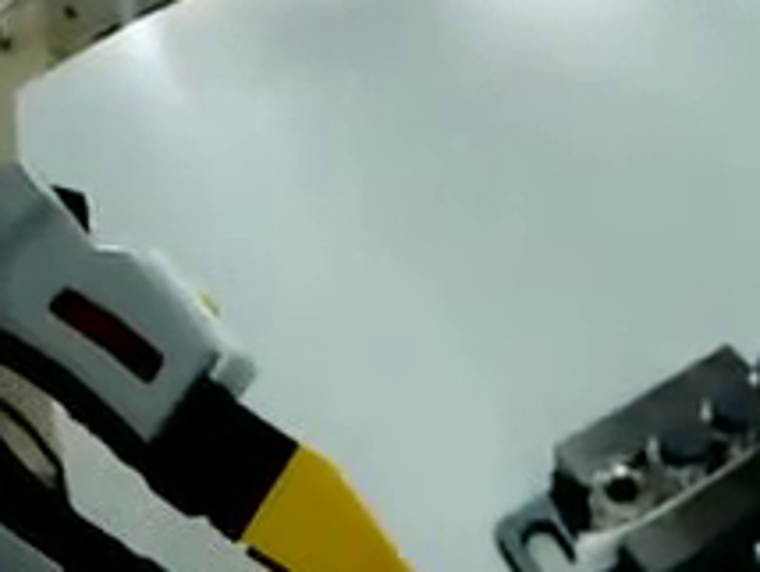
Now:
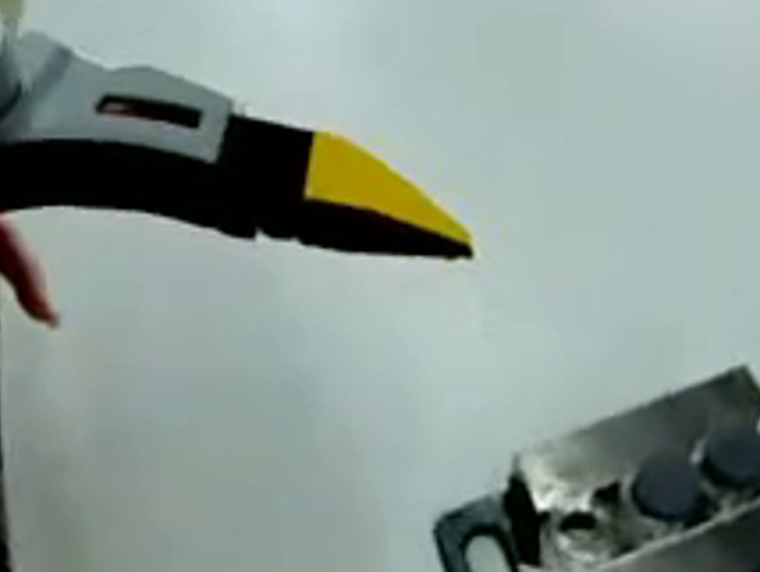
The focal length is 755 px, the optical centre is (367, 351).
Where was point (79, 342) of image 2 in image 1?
hidden
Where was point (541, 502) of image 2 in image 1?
[583, 479]
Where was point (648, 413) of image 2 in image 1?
[656, 395]
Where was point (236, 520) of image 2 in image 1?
hidden
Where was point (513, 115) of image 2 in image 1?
[489, 190]
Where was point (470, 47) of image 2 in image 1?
[441, 140]
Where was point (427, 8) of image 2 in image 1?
[396, 112]
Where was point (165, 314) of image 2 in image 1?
hidden
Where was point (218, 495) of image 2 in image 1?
hidden
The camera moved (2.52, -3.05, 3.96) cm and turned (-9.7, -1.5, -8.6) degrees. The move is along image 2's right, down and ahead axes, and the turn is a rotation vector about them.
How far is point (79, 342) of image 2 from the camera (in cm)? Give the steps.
In image 1: hidden, so can't triangulate
Depth by eye ≈ 32.2 cm
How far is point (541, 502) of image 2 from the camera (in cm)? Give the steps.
In image 1: (583, 479)
Lens distortion: too large to triangulate
Depth by eye ≈ 20.5 cm
